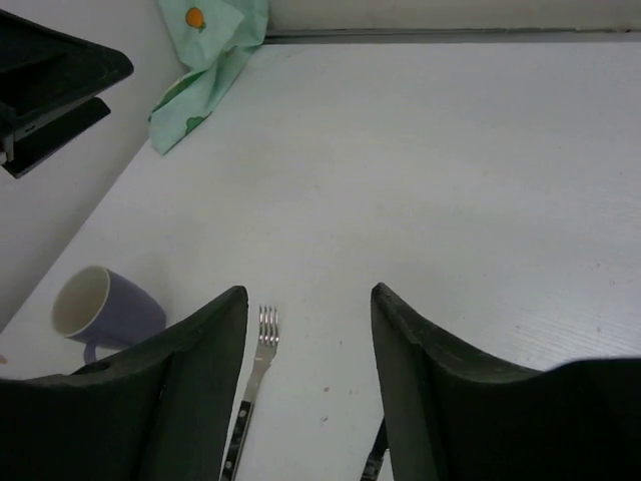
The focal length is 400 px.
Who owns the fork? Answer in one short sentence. I can't tell from the photo who owns the fork.
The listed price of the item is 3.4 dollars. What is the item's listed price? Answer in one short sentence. The listed price is 3.4 dollars.
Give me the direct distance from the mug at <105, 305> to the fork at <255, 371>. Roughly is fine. 0.17 m.
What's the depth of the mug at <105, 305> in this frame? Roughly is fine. 0.40 m.
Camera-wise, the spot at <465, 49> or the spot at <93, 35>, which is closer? The spot at <465, 49>.
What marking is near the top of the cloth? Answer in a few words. An orange fruit-like print
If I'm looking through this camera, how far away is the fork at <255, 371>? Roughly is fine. 0.42 m.
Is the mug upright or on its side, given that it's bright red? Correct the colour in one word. Purple
